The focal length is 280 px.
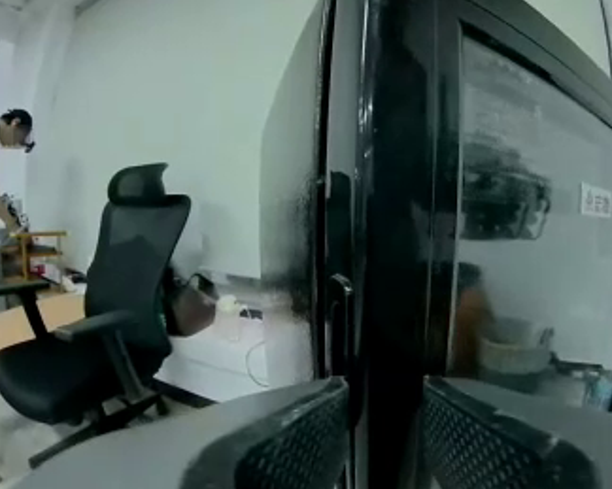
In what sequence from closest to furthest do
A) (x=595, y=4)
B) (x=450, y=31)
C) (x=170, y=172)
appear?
(x=450, y=31) < (x=595, y=4) < (x=170, y=172)

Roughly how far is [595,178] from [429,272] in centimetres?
13.6

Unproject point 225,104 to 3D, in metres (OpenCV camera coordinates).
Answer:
(-0.376, -0.609, 1.221)

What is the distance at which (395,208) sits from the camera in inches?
3.38

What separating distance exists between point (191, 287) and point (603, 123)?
1.350m

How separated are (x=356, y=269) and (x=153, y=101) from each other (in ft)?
5.679

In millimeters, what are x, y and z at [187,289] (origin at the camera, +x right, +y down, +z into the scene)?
(-507, 191, 1235)

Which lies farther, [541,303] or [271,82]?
[271,82]

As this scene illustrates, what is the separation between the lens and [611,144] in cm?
10.9

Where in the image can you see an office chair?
[101,316]

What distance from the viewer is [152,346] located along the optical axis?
1.032 metres

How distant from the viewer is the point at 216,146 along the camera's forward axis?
49.61 inches

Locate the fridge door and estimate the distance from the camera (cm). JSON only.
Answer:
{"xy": [548, 223], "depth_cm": 10.6}

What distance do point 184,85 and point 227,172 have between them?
1.766 feet

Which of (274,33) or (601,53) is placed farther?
(274,33)

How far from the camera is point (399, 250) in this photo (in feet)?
0.288

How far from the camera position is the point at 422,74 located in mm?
82

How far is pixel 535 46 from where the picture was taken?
0.087 m

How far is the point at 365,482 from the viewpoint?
9.4 centimetres
